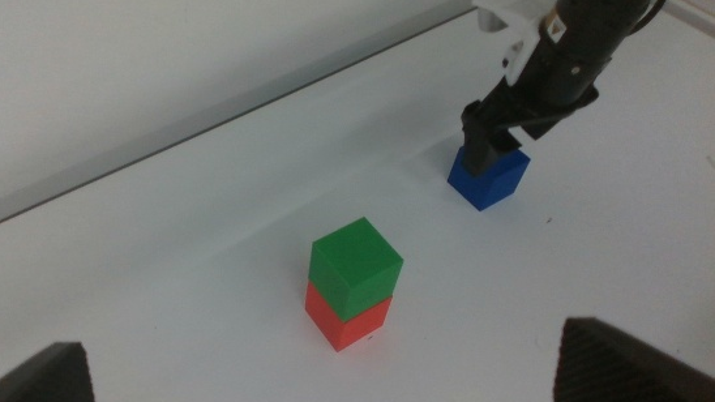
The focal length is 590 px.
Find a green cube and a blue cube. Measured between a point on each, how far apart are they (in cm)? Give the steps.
Green cube: pixel (356, 262), depth: about 42.7 cm
Blue cube: pixel (487, 188), depth: about 58.5 cm
Offset across the image: about 15.9 cm
Depth offset = 58.5 - 42.7 = 15.8 cm
Straight-line distance = sqrt(offset across the image^2 + depth offset^2) = sqrt(15.9^2 + 15.8^2) = 22.4 cm
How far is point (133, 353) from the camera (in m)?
0.488
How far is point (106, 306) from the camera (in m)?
0.513
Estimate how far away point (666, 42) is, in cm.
81.8
